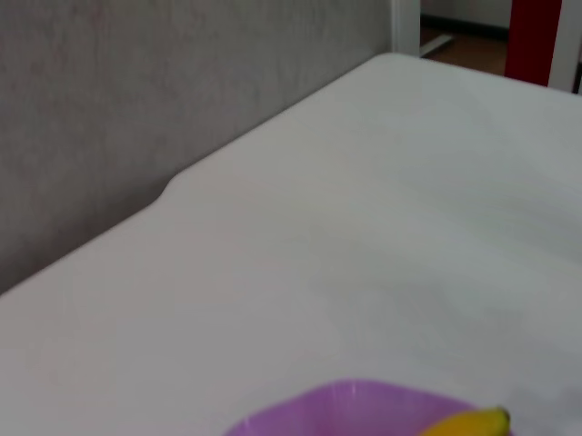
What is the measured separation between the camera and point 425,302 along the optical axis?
1.425 ft

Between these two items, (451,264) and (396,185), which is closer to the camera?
(451,264)

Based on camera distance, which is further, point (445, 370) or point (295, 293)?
point (295, 293)

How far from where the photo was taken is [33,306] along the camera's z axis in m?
0.498

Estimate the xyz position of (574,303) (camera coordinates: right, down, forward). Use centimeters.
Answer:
(21.2, 6.1, 41.0)

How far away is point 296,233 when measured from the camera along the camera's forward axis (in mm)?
522

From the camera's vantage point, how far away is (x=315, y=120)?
683mm

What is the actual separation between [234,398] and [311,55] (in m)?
0.464

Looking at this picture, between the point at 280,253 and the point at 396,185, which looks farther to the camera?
the point at 396,185

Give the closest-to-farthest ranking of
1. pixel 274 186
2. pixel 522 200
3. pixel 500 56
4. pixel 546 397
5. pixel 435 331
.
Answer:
pixel 546 397
pixel 435 331
pixel 522 200
pixel 274 186
pixel 500 56

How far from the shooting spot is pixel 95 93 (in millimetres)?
529

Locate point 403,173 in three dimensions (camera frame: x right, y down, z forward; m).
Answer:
(0.122, -0.049, 0.572)

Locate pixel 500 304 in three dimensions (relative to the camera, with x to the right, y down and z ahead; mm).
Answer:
(162, 64, 421)

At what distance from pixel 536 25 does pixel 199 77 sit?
1.400 m

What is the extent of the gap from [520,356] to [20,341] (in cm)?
39.1

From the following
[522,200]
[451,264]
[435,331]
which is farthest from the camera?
[522,200]

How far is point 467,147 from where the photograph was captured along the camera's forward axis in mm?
589

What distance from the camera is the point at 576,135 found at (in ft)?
1.889

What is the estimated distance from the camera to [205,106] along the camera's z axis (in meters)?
0.620

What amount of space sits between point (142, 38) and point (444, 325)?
0.383 m

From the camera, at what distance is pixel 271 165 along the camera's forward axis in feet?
2.030

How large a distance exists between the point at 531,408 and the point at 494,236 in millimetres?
165

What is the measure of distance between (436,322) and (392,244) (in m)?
0.093
